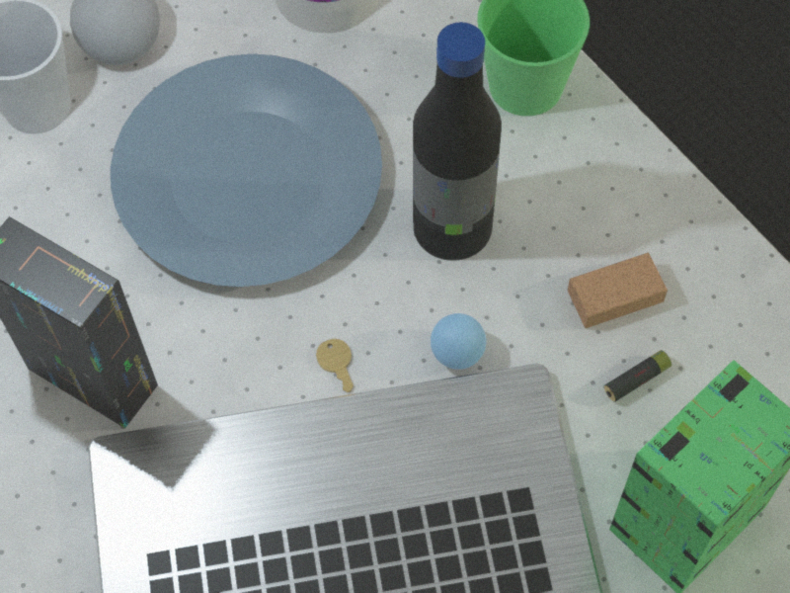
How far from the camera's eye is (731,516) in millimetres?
912

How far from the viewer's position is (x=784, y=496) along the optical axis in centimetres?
105.5

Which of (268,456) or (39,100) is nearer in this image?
(268,456)

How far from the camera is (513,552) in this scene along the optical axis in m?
1.025

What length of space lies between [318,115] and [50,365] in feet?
0.956

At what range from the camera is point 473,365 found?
43.38 inches

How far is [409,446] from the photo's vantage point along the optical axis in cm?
106.2

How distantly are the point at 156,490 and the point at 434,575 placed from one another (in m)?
0.199

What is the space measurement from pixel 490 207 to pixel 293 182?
163 mm

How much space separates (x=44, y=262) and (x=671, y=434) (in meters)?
0.400

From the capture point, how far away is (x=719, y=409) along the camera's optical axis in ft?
3.040

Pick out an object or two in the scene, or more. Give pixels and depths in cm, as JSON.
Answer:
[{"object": "box", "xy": [72, 324], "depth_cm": 93.9}]

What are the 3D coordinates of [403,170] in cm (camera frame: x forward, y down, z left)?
(117.7, -9.7, -0.6)

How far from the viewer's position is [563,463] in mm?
1055

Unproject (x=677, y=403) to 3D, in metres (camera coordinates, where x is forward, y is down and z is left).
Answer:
(1.087, 0.076, -0.201)

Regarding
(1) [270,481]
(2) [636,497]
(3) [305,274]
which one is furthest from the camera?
(3) [305,274]

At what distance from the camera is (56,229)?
1156 mm

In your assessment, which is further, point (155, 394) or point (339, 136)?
point (339, 136)
